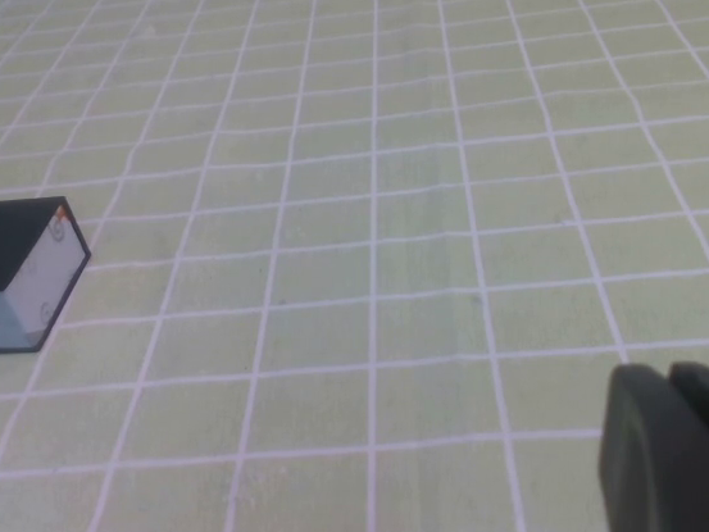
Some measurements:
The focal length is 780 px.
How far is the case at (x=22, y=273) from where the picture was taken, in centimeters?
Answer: ~35.0cm.
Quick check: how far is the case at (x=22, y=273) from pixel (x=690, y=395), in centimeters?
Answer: ~31.4cm.
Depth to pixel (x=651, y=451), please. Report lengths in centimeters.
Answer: ~8.9cm.
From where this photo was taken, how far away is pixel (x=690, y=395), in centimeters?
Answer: ~10.2cm.
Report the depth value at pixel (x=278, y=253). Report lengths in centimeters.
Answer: ~39.9cm.
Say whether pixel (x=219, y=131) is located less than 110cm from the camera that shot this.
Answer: Yes.
